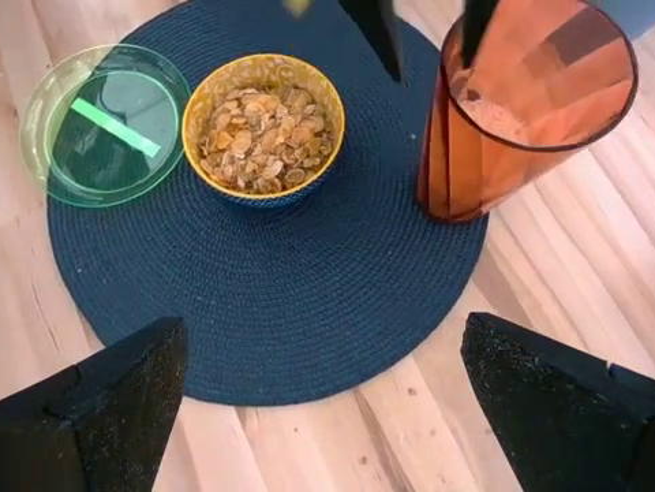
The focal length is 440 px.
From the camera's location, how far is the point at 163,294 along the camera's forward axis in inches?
13.55

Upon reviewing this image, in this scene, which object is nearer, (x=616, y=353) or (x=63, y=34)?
(x=616, y=353)

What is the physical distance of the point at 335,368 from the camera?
0.33 meters

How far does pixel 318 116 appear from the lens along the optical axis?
343mm

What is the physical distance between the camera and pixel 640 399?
0.215ft

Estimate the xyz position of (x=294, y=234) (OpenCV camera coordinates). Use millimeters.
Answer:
(-28, -9, 360)

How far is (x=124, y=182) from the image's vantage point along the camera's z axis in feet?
1.21

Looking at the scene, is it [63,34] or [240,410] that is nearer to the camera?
[240,410]

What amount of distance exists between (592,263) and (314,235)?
0.715 ft

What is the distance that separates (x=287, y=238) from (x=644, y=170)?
0.978 ft

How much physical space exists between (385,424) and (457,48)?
249 millimetres

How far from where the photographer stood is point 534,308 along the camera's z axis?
1.152 feet

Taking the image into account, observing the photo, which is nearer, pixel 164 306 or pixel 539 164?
pixel 539 164

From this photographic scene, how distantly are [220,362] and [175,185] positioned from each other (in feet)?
0.51

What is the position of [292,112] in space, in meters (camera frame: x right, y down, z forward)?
(-0.027, -0.102, 0.340)

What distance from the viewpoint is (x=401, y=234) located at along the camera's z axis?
0.36m

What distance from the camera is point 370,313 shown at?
0.34 m
